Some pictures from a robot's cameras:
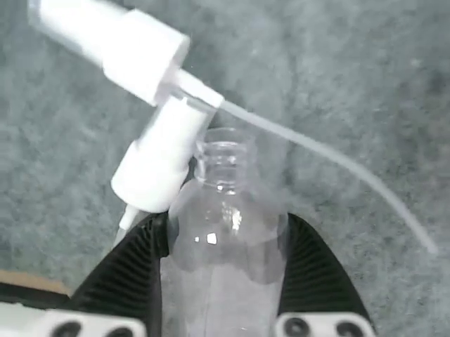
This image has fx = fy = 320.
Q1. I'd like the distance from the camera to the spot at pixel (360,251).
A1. 6.0 inches

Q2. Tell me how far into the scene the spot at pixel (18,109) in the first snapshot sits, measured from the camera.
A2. 4.9 inches

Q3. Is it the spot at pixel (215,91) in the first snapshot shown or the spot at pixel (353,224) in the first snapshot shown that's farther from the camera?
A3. the spot at pixel (353,224) in the first snapshot shown

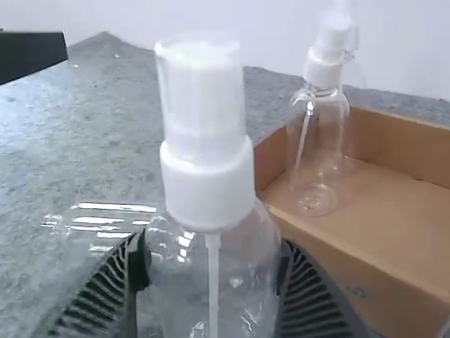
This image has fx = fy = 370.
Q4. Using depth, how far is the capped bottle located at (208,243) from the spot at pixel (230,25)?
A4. 19.3 inches

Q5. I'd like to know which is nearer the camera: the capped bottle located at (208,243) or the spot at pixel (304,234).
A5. the capped bottle located at (208,243)

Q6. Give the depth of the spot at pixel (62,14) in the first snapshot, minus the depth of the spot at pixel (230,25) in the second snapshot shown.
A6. -17.4 inches

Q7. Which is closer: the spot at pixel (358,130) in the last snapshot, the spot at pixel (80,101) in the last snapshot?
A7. the spot at pixel (358,130) in the last snapshot

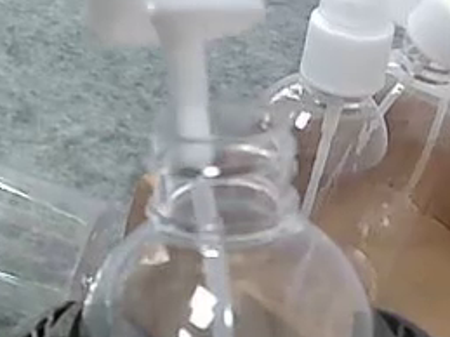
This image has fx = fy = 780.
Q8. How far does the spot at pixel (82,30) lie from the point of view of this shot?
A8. 16.4 inches

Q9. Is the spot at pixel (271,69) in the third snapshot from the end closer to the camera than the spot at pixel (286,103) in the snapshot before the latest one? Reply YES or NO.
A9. YES

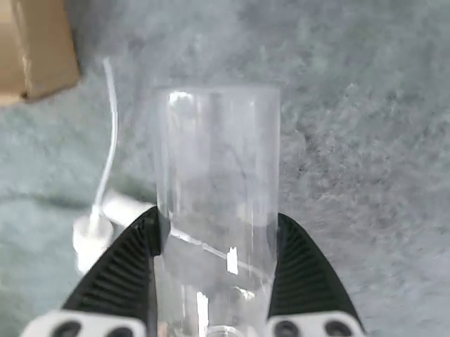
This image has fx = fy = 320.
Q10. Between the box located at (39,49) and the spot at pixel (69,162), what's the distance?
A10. 3.3 inches

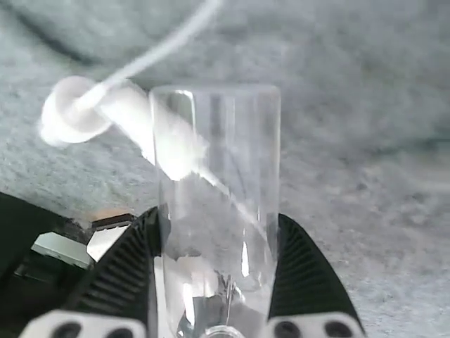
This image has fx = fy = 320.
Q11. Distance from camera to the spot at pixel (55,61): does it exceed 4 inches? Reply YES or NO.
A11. YES

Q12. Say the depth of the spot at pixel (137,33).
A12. 4.6 inches

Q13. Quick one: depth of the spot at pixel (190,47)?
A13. 4.6 inches

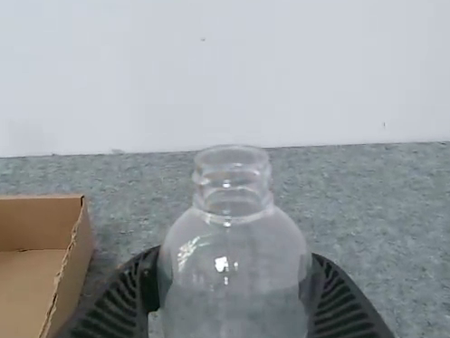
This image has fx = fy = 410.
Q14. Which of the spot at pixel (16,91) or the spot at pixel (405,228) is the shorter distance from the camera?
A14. the spot at pixel (405,228)

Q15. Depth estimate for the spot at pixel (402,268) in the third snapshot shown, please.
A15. 13.2 inches

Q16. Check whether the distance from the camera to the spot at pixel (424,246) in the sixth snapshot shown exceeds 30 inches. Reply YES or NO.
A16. NO

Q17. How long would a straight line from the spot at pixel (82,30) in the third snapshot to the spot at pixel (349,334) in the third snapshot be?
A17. 13.2 inches

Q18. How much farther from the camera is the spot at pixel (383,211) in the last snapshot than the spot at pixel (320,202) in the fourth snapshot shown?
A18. 8.2 inches

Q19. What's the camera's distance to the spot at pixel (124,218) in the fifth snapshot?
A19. 8.6 inches

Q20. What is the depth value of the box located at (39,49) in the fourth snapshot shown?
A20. 5.6 inches

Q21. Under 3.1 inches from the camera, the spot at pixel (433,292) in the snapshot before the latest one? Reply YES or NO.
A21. NO

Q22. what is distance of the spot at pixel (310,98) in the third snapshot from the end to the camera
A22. 7.4 inches

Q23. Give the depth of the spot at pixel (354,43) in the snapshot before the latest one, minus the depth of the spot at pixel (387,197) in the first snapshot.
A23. -1.6 inches

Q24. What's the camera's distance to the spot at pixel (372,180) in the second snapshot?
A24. 12.7 inches

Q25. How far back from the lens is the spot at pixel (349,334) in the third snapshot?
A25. 4.3 inches

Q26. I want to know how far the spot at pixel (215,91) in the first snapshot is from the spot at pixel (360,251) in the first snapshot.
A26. 4.0 inches

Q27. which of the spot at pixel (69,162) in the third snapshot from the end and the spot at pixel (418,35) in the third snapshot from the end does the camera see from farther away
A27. the spot at pixel (69,162) in the third snapshot from the end

